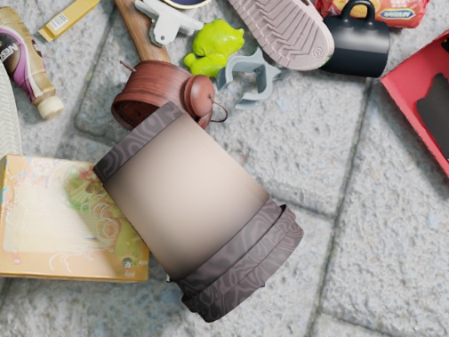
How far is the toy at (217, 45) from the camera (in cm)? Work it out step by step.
Edge pixels: (232, 26), (192, 73)
True span ~ 9.0 cm
Span in pixels = sqrt((232 - 192)**2 + (73 - 26)**2) = 62 px
Focal length ~ 820 px
Distance from the camera = focal length * true span / span in pixels = 820 * 9.0 / 62 = 119.0 cm
